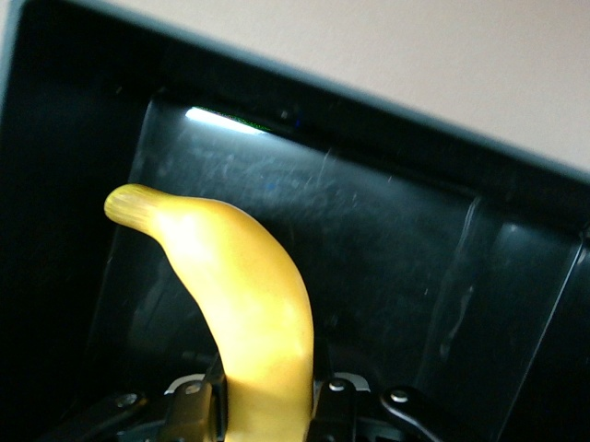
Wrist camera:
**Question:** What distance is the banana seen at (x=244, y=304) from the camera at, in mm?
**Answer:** Roughly 129 mm.

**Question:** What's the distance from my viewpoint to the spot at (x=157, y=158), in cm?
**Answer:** Roughly 21.9 cm.

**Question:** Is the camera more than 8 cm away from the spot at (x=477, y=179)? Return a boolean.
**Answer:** True

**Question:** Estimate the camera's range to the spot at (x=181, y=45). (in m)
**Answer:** Roughly 0.127 m.

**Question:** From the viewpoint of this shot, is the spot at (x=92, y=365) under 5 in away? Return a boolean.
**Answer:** False

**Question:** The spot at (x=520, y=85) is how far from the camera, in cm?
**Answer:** Roughly 22.6 cm.

